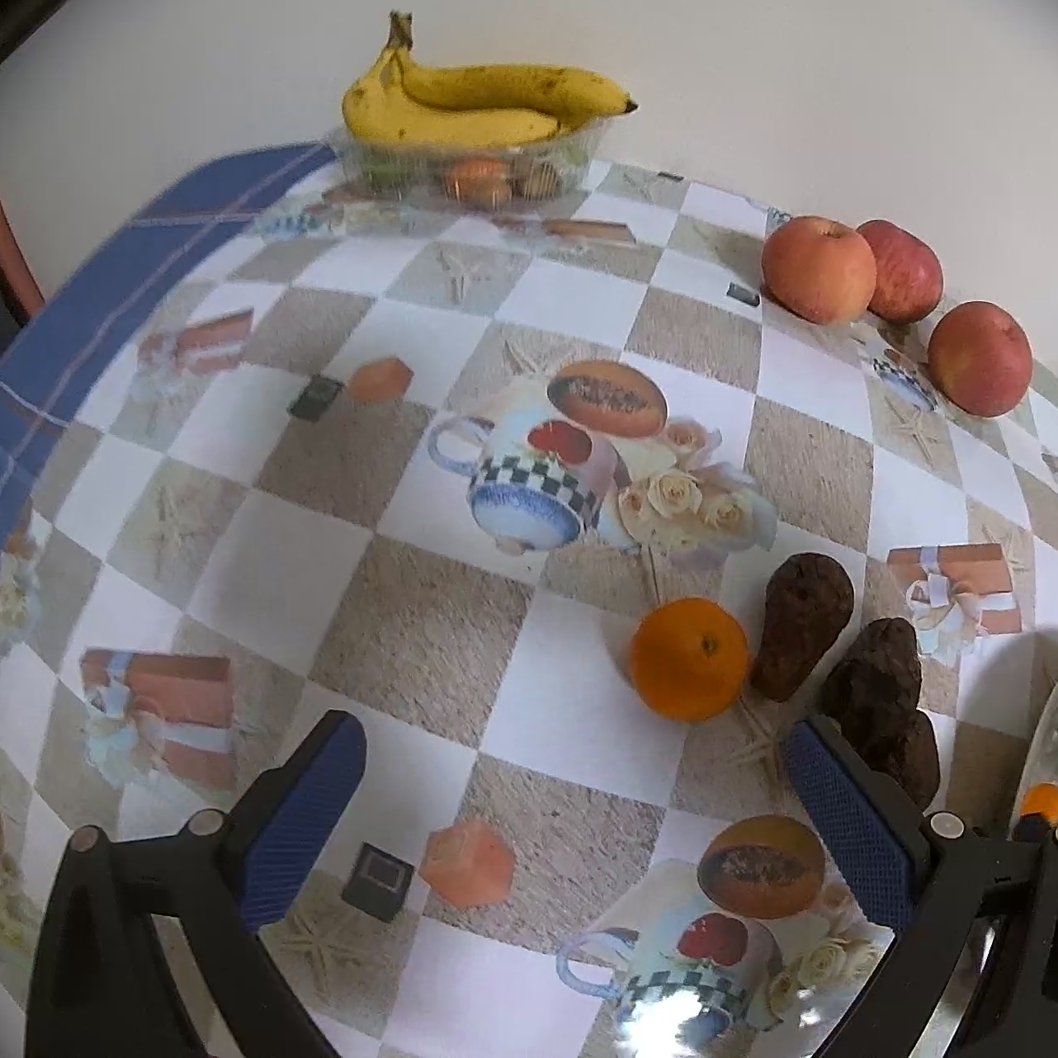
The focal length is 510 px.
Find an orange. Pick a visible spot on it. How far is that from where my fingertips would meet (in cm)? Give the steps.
Where the fingertips would meet: pixel (570, 697), depth ≈ 13.1 cm
Orange: pixel (689, 657), depth ≈ 14.5 cm
Ahead = object depth - fingertip depth = 14.5 - 13.1 = 1.4 cm
Right of the fingertips ≈ 3.5 cm
Down from the fingertips ≈ -0.8 cm
Straight-line distance = sqrt(ahead^2 + right^2 + down^2) = sqrt(1.4^2 + 3.5^2 + (-0.8)^2) = 3.9 cm
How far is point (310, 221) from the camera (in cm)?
26.5
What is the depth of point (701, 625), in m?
0.149
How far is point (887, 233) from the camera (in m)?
0.234
